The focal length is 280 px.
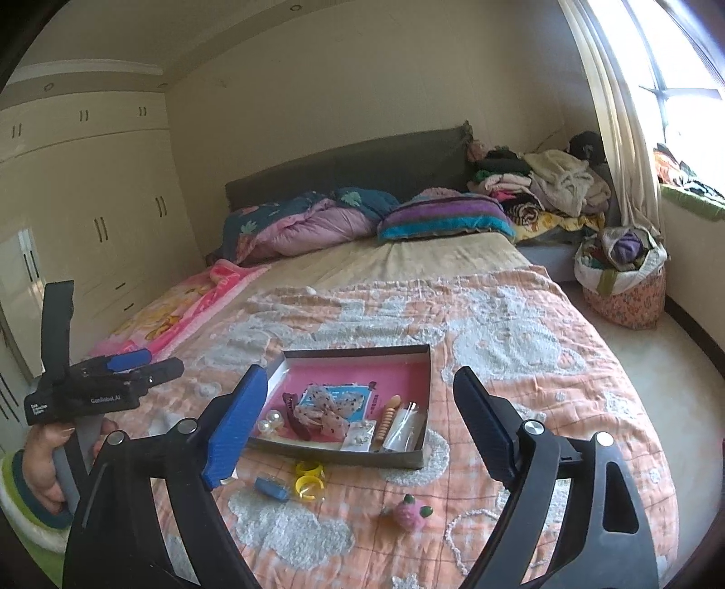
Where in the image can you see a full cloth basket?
(621, 281)

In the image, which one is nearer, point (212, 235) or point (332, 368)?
point (332, 368)

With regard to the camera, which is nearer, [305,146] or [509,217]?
[509,217]

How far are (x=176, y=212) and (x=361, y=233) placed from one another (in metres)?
2.33

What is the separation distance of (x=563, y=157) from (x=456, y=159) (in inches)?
32.00

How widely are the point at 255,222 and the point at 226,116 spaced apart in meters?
1.73

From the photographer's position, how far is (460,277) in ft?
2.46

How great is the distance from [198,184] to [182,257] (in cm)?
81.0

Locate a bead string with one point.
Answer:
[448, 534]

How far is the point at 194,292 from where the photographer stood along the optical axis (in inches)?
50.28

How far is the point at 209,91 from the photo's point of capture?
1979mm

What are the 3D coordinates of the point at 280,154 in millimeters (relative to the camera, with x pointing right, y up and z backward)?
(-736, 1291, -2219)

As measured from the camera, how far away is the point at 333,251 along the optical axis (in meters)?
1.40

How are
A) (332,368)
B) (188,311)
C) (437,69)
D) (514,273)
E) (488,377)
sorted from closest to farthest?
(488,377) → (332,368) → (514,273) → (188,311) → (437,69)

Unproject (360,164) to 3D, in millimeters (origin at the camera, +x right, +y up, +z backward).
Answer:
(-13, 1028, -1997)

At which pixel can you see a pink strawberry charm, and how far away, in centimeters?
[410,517], 21.4 centimeters

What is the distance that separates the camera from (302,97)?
77.51 inches

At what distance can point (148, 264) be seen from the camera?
209.4 cm

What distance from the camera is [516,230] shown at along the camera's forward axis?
1.35 meters

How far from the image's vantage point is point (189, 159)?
232.3 centimetres
